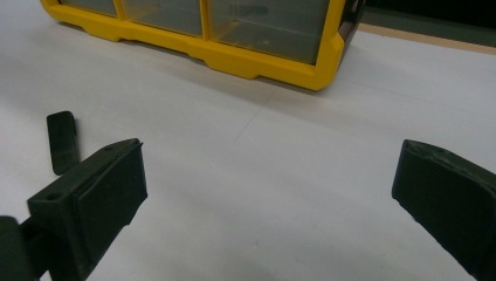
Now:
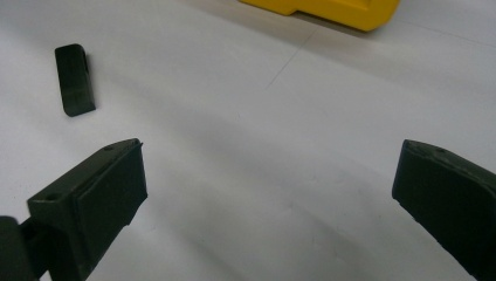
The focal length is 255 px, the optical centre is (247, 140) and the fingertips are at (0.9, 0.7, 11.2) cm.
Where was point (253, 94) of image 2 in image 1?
[222, 147]
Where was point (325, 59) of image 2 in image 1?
[284, 114]
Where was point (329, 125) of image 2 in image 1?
[289, 170]
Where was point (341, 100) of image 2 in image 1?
[298, 148]
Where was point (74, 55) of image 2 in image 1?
[64, 120]
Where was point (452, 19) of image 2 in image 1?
[384, 78]
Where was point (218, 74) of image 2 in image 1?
[191, 131]
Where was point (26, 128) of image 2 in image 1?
[15, 188]
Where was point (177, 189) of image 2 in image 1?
[156, 234]
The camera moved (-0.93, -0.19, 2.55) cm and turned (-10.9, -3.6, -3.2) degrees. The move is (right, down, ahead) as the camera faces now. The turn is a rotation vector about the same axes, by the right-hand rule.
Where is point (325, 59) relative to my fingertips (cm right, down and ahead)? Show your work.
Match in image 1: (284, 114)
Lens distortion: small
Without the rotation = (284, 114) rotated by (10.9, 3.6, 3.2) degrees = (305, 66)
Disparity in x = 305 - 325 = -20 px
Pixels from centre = 305 - 247 = 58 px
Depth = (focal length × move right - pixels from centre × move ahead) / disparity = (255 × (-0.93) - 58 × 2.55) / (-20) = (-237.15 - 147.9) / (-20) = -385.05 / (-20) = 19.3 cm
Right of the camera = (x - centre x) × depth / focal length = (325 - 247) × 19.3 / 255 = 5.9 cm
Down from the camera = (y - centre y) × depth / focal length = (59 - 140) × 19.3 / 255 = -6.1 cm
Offset = (right, down, depth) - fingertips = (5.9, -6.1, 19.3) - (0.9, 0.7, 11.2) = (5.0, -6.8, 8.1) cm
Between the fingers? no
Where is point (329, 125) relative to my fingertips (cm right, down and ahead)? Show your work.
Match in image 1: (289, 170)
Lens distortion: small
Without the rotation = (289, 170) rotated by (10.9, 3.6, 3.2) degrees = (305, 124)
Disparity in x = 305 - 329 = -24 px
Pixels from centre = 305 - 247 = 58 px
Depth = (focal length × move right - pixels from centre × move ahead) / disparity = (255 × (-0.93) - 58 × 2.55) / (-24) = (-237.15 - 147.9) / (-24) = -385.05 / (-24) = 16.0 cm
Right of the camera = (x - centre x) × depth / focal length = (329 - 247) × 16.0 / 255 = 5.1 cm
Down from the camera = (y - centre y) × depth / focal length = (125 - 140) × 16.0 / 255 = -0.9 cm
Offset = (right, down, depth) - fingertips = (5.1, -0.9, 16.0) - (0.9, 0.7, 11.2) = (4.2, -1.6, 4.8) cm
Between the fingers? no
